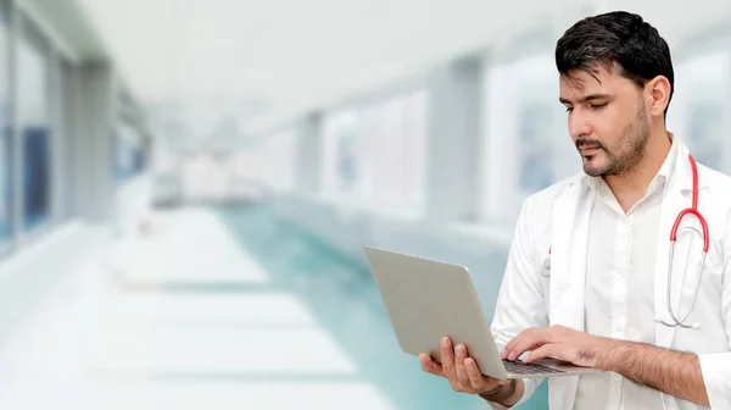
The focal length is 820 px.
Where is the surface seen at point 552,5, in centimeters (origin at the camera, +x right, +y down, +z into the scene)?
(135, -144, 588)

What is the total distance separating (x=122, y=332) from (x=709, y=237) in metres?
5.13

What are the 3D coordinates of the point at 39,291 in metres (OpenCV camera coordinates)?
(-2.47, 0.65, 6.19)

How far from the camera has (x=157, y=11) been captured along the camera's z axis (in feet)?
24.5

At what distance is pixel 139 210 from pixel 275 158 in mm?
11144

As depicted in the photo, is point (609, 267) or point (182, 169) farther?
point (182, 169)

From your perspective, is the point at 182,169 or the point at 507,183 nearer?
the point at 507,183

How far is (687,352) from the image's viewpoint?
1.57 meters

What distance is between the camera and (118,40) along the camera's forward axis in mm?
9273

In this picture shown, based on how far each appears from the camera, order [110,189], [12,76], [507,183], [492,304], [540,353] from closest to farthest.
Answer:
1. [540,353]
2. [12,76]
3. [492,304]
4. [507,183]
5. [110,189]

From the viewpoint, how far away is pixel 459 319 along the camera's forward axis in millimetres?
1583

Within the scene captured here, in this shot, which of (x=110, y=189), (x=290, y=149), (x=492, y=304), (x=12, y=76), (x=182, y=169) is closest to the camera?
(x=12, y=76)

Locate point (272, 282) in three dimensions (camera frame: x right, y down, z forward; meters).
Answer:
(-1.01, 0.84, 8.84)

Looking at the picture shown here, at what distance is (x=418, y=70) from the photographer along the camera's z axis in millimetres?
10000

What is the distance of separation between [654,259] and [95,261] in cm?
839

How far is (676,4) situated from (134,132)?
2117 centimetres

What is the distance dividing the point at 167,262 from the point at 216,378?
5958 millimetres

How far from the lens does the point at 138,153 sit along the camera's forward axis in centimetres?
2581

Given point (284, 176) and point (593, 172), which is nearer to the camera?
point (593, 172)

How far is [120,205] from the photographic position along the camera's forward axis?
12836 mm

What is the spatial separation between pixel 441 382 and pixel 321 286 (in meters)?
4.07

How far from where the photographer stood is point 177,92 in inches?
596

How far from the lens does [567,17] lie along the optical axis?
205 inches
